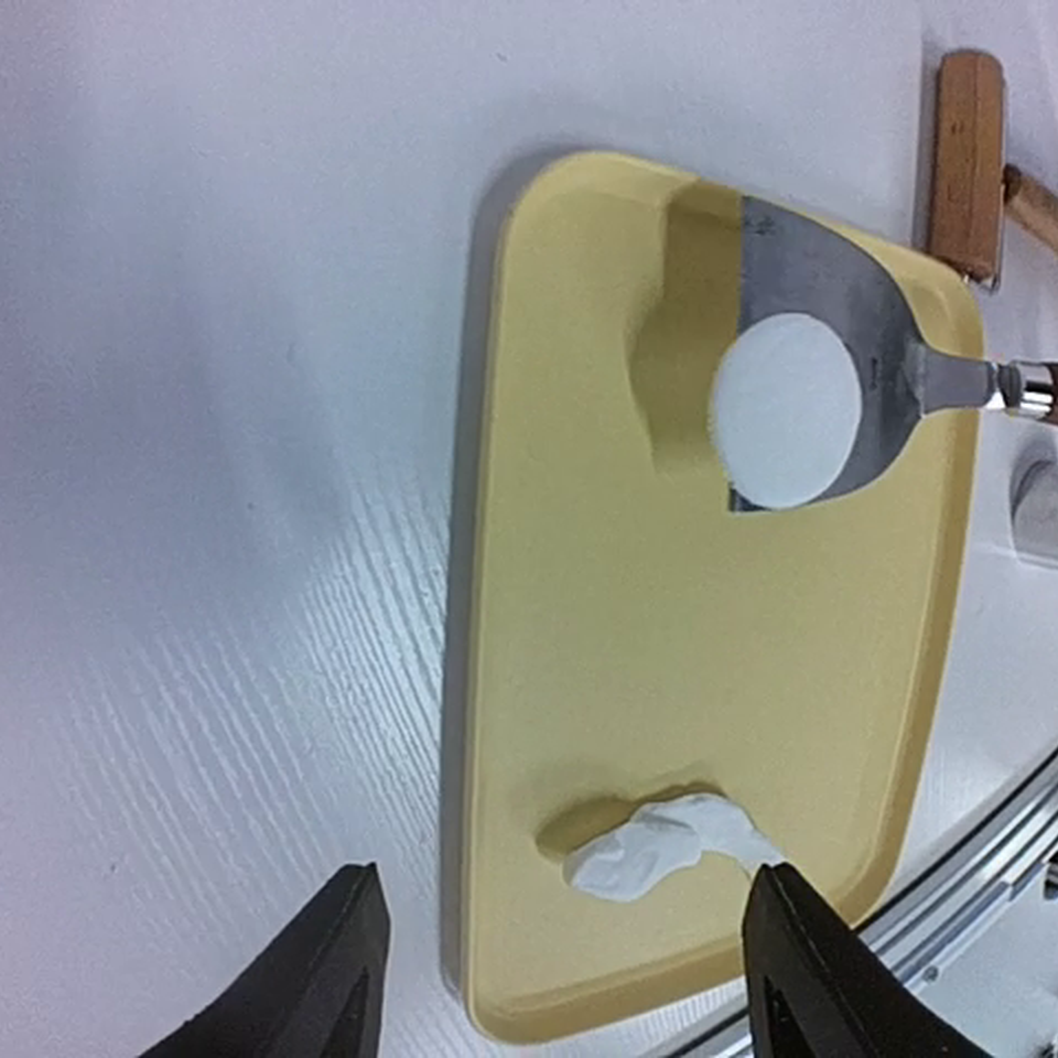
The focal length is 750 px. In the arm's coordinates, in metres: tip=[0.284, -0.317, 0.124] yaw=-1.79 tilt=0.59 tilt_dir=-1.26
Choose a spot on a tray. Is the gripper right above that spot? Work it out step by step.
Tray: at (671, 644)
Where the gripper would land: (355, 644)
Error right in the picture ≈ 0.103 m
Error up in the picture ≈ -0.016 m
Picture right, in the arm's axes = (cos(yaw), sin(yaw)) = (cos(-1.79), sin(-1.79)) = (-0.217, -0.976)
Picture up, in the arm's axes = (-sin(yaw), cos(yaw)) = (0.976, -0.217)
Move = error right * picture right + error up * picture up = 0.103 * (-0.217, -0.976) + (-0.016) * (0.976, -0.217) = (-0.038, -0.097) m
New position = tip + move = (0.284, -0.317) + (-0.038, -0.097) = (0.246, -0.414) m
Distance to move = sqrt((-0.038)^2 + (-0.097)^2) = 0.104 m
Lined up (within 0.02 m)? 0.104 >= 0.02, so no
